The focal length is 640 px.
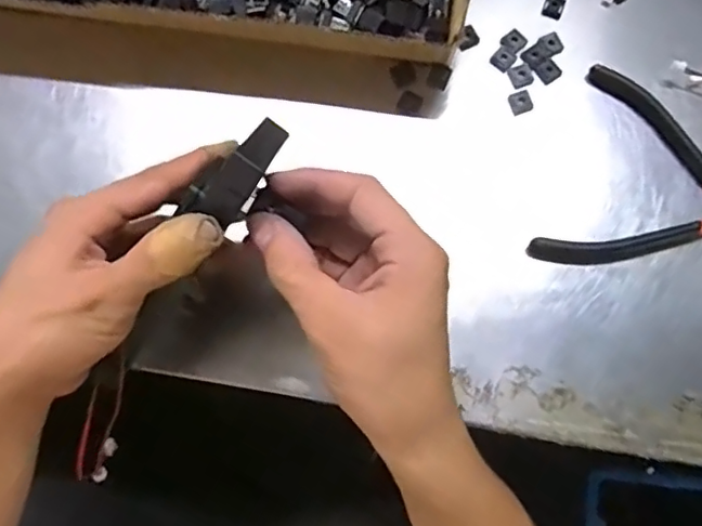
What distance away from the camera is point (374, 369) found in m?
0.26

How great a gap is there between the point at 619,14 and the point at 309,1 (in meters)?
0.20

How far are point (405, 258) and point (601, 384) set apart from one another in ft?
0.56

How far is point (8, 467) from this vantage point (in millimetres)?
308

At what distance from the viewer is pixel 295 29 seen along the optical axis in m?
0.38

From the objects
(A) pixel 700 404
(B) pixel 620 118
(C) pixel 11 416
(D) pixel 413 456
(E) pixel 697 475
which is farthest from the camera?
(E) pixel 697 475

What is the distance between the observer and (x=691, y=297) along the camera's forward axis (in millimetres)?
369

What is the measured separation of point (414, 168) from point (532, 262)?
0.09 metres

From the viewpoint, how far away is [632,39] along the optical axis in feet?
1.33

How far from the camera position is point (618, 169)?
388mm

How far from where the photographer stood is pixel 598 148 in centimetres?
39.3

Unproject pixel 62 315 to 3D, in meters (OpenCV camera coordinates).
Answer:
(-0.120, 0.022, 0.277)

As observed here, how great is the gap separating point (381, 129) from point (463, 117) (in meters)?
0.05

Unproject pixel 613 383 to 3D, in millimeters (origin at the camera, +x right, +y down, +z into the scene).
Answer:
(152, 70, 358)

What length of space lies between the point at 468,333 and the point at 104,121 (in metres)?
0.26

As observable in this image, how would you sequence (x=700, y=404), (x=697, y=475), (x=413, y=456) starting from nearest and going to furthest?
(x=413, y=456)
(x=700, y=404)
(x=697, y=475)

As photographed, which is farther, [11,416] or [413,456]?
[11,416]

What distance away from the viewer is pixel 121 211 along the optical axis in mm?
302

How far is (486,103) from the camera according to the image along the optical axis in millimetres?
403

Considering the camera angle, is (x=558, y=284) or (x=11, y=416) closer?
(x=11, y=416)

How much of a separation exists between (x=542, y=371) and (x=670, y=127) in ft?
0.57

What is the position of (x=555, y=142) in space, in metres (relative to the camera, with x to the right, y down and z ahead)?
(0.130, -0.077, 0.397)

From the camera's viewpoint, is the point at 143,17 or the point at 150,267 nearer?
the point at 150,267
